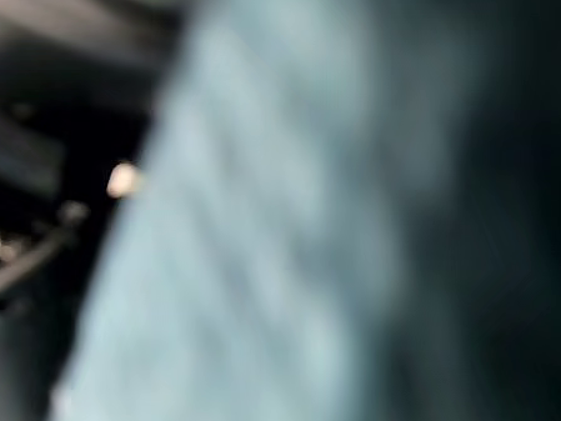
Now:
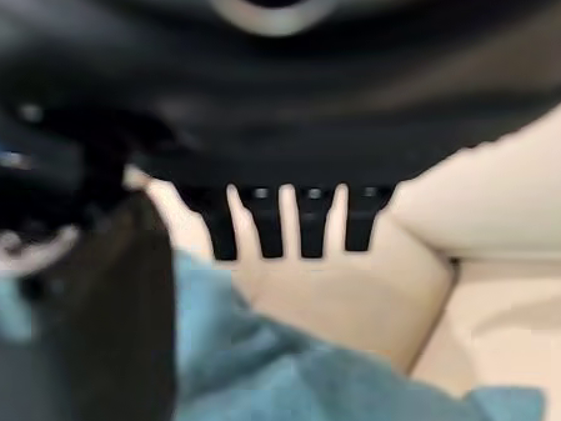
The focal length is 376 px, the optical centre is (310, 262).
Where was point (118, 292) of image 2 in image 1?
on the gripper
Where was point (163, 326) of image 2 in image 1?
on the gripper
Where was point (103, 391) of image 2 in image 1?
on the gripper
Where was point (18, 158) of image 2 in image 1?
moved
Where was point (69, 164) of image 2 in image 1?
on the gripper
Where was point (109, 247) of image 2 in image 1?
on the gripper
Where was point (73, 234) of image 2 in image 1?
on the gripper
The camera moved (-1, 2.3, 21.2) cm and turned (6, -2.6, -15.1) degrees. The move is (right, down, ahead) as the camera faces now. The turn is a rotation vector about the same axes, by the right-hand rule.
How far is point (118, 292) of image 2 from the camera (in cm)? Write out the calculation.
Same point in image 1: it moves with the camera, so can't triangulate
Estimated depth ≈ 6.3 cm
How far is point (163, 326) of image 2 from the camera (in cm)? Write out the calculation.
Same point in image 1: it moves with the camera, so can't triangulate
Estimated depth ≈ 7.7 cm
